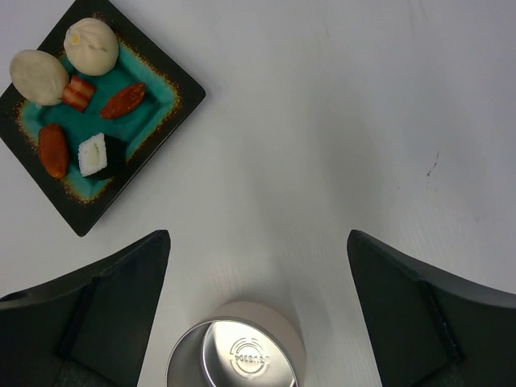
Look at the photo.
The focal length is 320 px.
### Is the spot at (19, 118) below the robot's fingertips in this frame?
no

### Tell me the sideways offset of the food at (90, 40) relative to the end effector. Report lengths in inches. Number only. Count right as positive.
-6.9

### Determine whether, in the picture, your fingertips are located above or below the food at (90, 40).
below

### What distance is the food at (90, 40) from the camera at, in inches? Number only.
12.8

